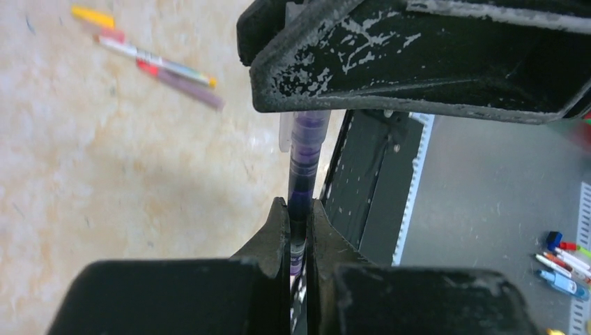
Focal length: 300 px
Tell me the distance from the viewpoint to the spot at pixel (105, 19). Report lengths in millimetres. Answer in JSON.
=> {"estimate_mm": 326}
Tell me if the spot at pixel (141, 232) is farther away than the spot at pixel (513, 186). Answer in JSON.
=> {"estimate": false}
How much distance separates the camera from the spot at pixel (286, 237), in millimetres? Answer in JSON.
=> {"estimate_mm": 96}
What is the true 3D distance from the spot at pixel (105, 19) to the spot at pixel (125, 102), in millimetres? Answer in JSON.
=> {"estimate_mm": 93}
Where along the depth axis is the spot at pixel (94, 151), counting from the camera, in millimetres? Answer in JSON.
=> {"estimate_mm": 312}
What's the camera's distance to the spot at pixel (565, 90), in millimetres? Answer in JSON.
=> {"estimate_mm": 71}
How far is it from the spot at pixel (565, 90) over to the spot at pixel (141, 232), in millimetres? Answer in JSON.
=> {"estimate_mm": 346}
What distance separates the spot at pixel (125, 102) from the camera, in millimetres? Answer in JSON.
=> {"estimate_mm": 328}
